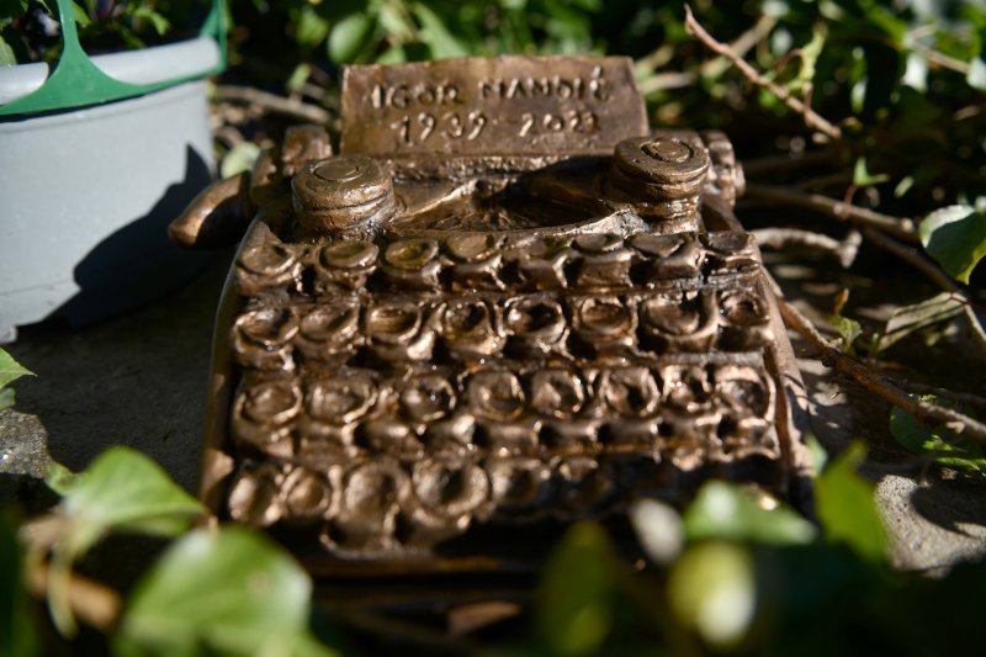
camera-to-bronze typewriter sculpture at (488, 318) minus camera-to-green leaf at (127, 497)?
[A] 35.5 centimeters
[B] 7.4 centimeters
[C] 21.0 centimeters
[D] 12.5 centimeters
[B] 7.4 centimeters
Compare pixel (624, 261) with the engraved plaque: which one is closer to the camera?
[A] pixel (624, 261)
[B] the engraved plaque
[A] pixel (624, 261)
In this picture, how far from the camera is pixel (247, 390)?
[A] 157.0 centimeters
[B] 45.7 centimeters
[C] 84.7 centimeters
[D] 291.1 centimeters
[B] 45.7 centimeters
